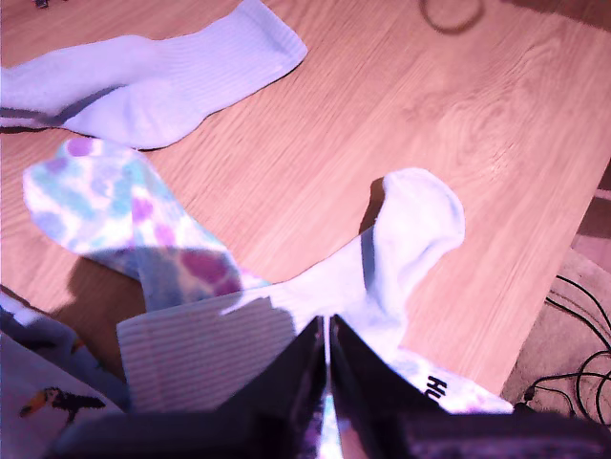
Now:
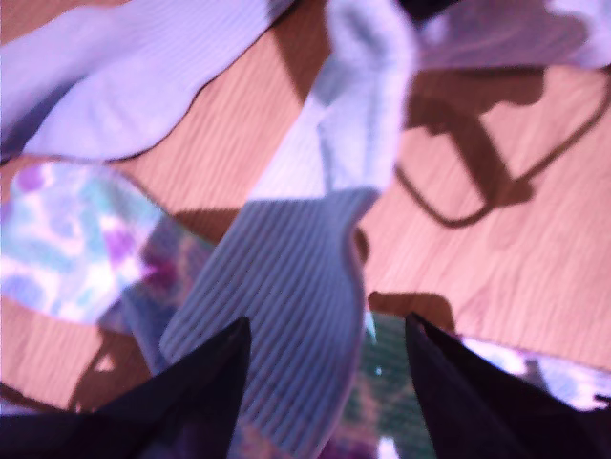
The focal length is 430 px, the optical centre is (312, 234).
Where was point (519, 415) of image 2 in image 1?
on the gripper
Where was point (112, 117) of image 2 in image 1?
[141, 118]
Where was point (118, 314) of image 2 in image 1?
[124, 257]
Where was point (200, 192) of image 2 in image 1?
[196, 185]
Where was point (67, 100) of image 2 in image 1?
[110, 98]
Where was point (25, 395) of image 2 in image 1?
[32, 304]
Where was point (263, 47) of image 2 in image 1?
[259, 98]
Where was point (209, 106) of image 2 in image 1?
[213, 128]
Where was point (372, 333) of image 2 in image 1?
hidden
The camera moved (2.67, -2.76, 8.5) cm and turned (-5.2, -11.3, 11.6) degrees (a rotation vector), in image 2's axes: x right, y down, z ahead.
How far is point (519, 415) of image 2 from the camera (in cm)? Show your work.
Same point in image 1: it moves with the camera, so can't triangulate
Depth: about 7.5 cm
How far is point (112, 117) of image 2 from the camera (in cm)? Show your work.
Same point in image 1: (141, 118)
Lens distortion: small
Without the rotation = (141, 118) rotated by (5.2, 11.3, -11.6) degrees = (207, 111)
Disparity in x = 207 - 112 = 95 px
Pixels from centre = 207 - 312 = -105 px
Depth = (focal length * move right - pixels from centre * move ahead) / disparity = (430 * 2.67 - (-105) * 8.5) / 95 = (1148.1 - (-892.5)) / 95 = 2040.6 / 95 = 21.5 cm
